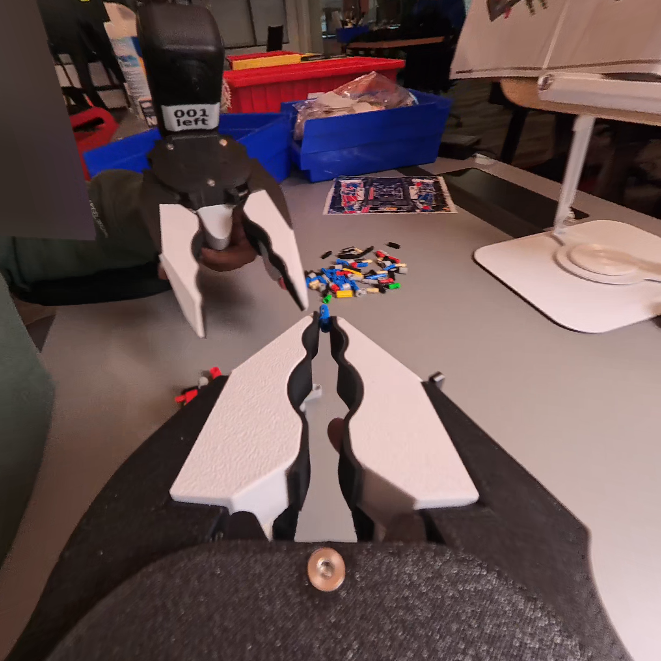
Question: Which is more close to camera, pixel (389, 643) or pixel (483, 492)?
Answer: pixel (389, 643)

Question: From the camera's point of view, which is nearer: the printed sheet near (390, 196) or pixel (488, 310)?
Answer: pixel (488, 310)

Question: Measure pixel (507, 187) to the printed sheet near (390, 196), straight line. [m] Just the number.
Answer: 0.197

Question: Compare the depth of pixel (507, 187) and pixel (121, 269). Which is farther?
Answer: pixel (507, 187)

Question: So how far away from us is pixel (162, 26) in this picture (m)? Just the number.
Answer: 0.176

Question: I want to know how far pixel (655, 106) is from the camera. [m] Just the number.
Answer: 0.247

